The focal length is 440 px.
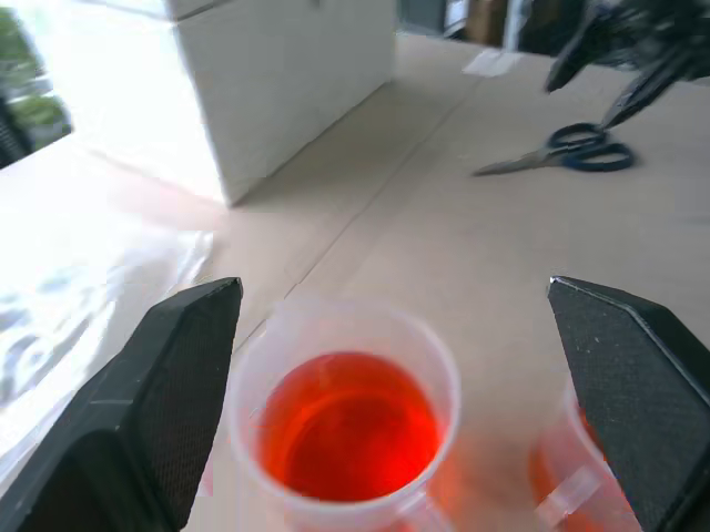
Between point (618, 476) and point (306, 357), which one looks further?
point (306, 357)

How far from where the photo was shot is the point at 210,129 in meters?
0.363

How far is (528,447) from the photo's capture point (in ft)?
0.806

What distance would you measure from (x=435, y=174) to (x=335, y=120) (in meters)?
0.135

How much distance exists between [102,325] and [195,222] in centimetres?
13.9

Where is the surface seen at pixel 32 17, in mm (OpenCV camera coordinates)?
(-322, -250, 431)

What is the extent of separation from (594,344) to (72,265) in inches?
14.61

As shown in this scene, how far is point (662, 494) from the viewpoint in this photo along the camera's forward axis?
6.4 cm

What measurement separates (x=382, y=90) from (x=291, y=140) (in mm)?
192

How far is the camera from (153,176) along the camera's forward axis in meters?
0.454

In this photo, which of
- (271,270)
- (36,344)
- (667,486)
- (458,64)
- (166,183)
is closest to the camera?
(667,486)

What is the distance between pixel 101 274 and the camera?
1.065 ft

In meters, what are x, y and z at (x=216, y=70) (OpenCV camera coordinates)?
(-0.107, -0.153, 0.336)

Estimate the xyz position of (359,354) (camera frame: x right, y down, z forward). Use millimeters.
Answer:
(2, 44, 220)

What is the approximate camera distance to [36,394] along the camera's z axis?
9.92 inches

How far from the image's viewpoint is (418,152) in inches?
18.30

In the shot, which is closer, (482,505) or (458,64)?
(482,505)

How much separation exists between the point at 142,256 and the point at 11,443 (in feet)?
0.502

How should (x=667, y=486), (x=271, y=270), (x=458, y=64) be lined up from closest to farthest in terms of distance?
(x=667, y=486), (x=271, y=270), (x=458, y=64)

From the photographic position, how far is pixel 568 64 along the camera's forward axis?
1.250ft

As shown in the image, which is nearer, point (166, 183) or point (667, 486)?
point (667, 486)

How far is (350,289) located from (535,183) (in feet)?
0.717

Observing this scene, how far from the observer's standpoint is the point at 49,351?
0.271m
